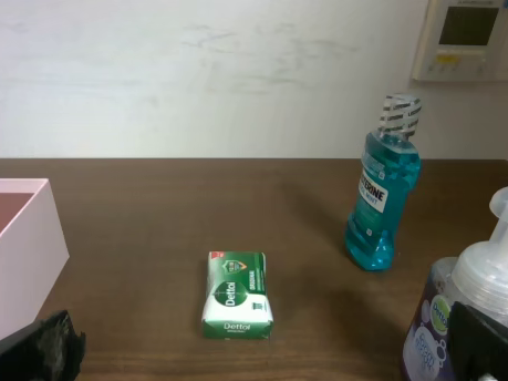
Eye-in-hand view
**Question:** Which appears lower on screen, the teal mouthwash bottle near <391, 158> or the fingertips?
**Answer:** In the camera image, the fingertips appear lower than the teal mouthwash bottle near <391, 158>.

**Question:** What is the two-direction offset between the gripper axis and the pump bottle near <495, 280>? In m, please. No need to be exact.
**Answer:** The in-plane displacement from the gripper axis to the pump bottle near <495, 280> amounts to 0.13 meters to the right and 0.05 meters down.

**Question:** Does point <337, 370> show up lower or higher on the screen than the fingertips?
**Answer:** In the photo, point <337, 370> appears lower than the fingertips.

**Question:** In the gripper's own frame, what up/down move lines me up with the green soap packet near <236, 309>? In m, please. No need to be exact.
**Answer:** In the gripper frame, the vertical correction needed to align with the green soap packet near <236, 309> is 0.13 meters down.

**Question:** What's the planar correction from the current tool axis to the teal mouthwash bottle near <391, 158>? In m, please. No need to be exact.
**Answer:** It's 0.13 meters to the right and 0.03 meters down in the gripper's frame.

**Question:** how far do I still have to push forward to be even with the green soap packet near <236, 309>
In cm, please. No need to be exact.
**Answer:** Approximately 15 centimeters.

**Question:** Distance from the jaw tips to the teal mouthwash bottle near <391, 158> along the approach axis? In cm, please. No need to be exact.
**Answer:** Around 24 centimeters to go.

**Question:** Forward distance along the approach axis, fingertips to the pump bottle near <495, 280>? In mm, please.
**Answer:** 85 millimeters along the approach axis.

